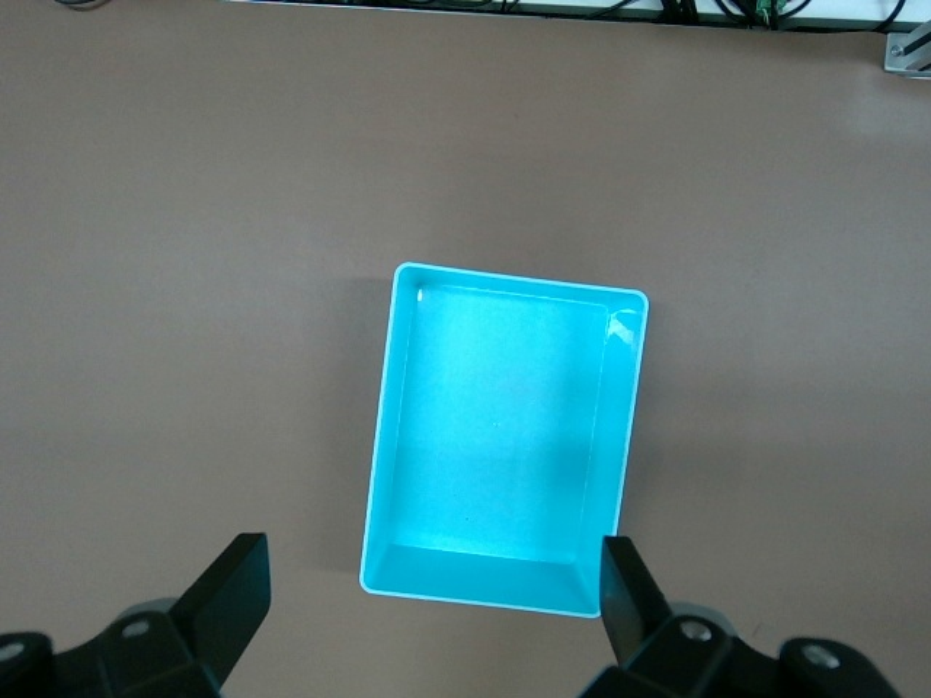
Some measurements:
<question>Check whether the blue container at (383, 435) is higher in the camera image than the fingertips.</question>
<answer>yes</answer>
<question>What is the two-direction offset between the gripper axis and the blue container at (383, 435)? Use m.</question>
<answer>0.076 left and 0.051 down</answer>
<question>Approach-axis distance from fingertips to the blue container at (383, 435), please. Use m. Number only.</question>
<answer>0.387</answer>
